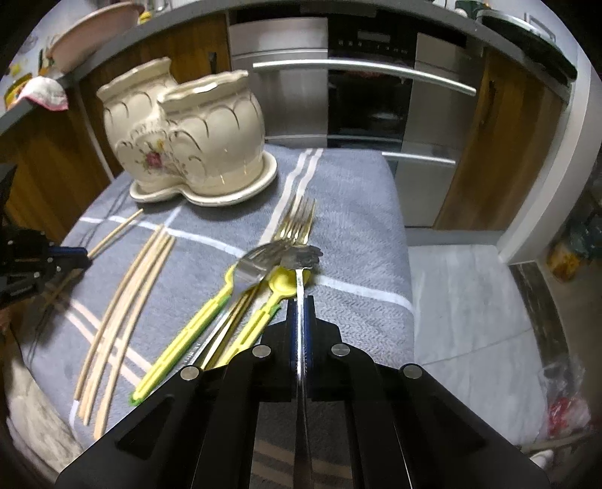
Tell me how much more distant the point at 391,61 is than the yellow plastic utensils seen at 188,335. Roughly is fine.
Around 8 inches

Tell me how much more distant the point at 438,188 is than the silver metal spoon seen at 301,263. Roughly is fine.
Around 18 inches

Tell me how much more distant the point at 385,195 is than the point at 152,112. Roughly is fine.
Around 3 inches

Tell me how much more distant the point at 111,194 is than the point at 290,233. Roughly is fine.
Around 3 inches

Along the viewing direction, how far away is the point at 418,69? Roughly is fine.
Around 14 inches

